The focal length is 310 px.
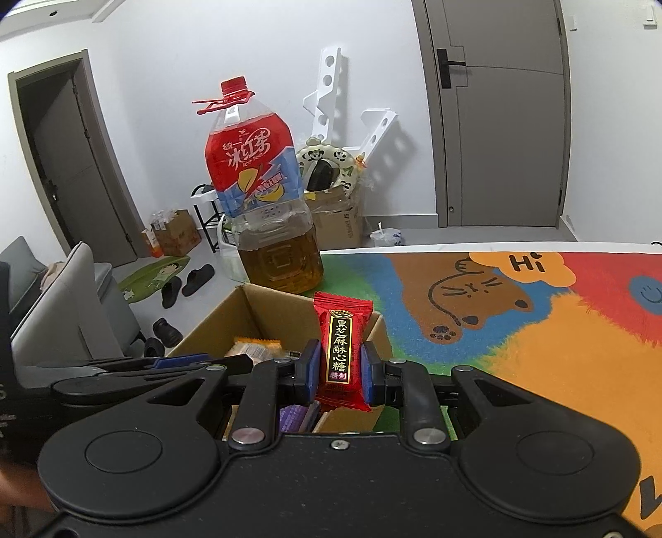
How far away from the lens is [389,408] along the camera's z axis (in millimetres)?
265

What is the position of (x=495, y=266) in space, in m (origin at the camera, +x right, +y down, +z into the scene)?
(0.220, -0.011, 0.397)

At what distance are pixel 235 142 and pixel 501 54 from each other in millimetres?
1660

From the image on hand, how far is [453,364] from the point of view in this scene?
0.29 metres

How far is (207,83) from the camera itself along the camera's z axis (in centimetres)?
160.8

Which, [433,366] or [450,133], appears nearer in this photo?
[433,366]

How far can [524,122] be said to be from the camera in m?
1.36

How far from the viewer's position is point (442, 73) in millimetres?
1337

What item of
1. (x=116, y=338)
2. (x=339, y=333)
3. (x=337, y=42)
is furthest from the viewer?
(x=337, y=42)

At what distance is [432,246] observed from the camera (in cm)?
46.8

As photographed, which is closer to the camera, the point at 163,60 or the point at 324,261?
the point at 324,261

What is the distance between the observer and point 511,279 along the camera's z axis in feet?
1.21

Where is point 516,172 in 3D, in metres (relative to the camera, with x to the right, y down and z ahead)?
(1.049, -0.601, 1.547)

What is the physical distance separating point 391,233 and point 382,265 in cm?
136.5

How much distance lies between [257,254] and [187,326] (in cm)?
141.3

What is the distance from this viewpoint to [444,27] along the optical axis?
1170mm

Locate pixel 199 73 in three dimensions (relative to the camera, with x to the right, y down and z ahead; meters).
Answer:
(-0.920, -1.315, 1.571)

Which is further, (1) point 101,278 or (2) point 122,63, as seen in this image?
(2) point 122,63

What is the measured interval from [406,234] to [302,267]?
1.58 m

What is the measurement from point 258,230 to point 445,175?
1600 mm

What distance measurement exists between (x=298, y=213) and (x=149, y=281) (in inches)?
86.75

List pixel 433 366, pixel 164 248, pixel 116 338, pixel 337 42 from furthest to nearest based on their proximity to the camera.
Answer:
pixel 164 248
pixel 337 42
pixel 116 338
pixel 433 366

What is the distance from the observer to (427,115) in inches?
59.24
